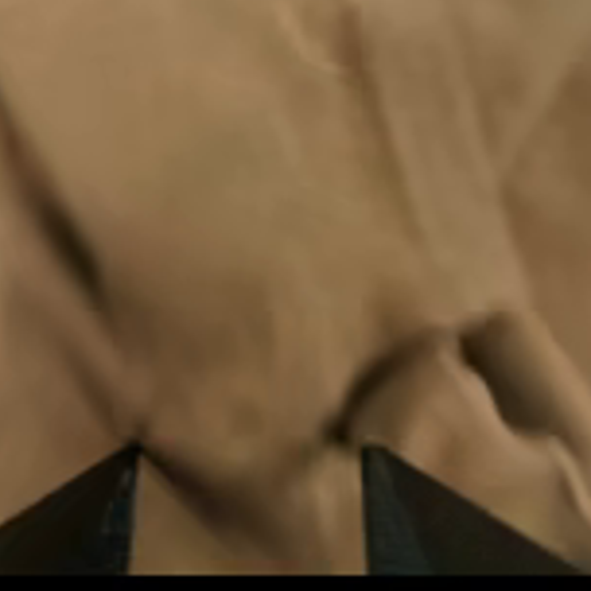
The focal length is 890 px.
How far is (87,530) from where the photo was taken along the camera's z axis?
149 millimetres

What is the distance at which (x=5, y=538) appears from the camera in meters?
0.138

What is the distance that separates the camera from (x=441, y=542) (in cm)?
14.8

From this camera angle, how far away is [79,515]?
0.151m

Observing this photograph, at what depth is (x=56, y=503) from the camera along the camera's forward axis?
154 millimetres
